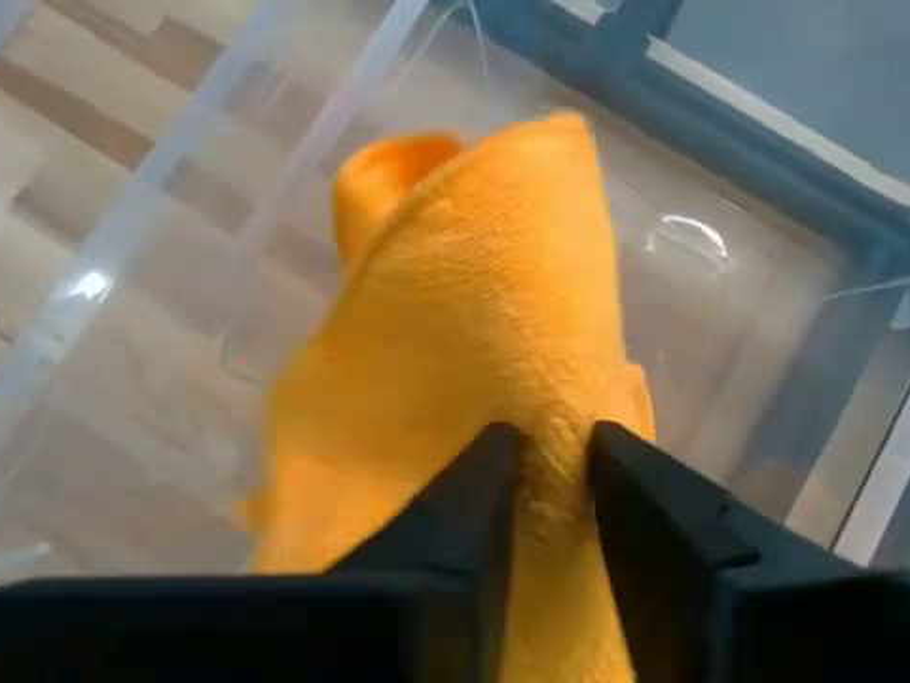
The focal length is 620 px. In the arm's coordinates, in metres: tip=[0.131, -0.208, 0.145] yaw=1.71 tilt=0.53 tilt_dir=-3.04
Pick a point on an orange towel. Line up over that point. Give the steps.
Orange towel: pixel (473, 285)
Spot straight below the gripper: (560, 447)
Error right in the image ≈ -0.015 m
Error up in the image ≈ 0.028 m
Image right, in the arm's axes = (cos(yaw), sin(yaw)) = (cos(1.71), sin(1.71)) = (-0.139, 0.990)
Image up, in the arm's axes = (-sin(yaw), cos(yaw)) = (-0.990, -0.139)
Move = error right * image right + error up * image up = -0.015 * (-0.139, 0.990) + 0.028 * (-0.990, -0.139) = (-0.026, -0.019) m
Target = tip + move = (0.131, -0.208) + (-0.026, -0.019) = (0.105, -0.227) m
Distance to move = sqrt((-0.026)^2 + (-0.019)^2) = 0.032 m
Already lined up (within 0.02 m)? 0.032 >= 0.02, so no
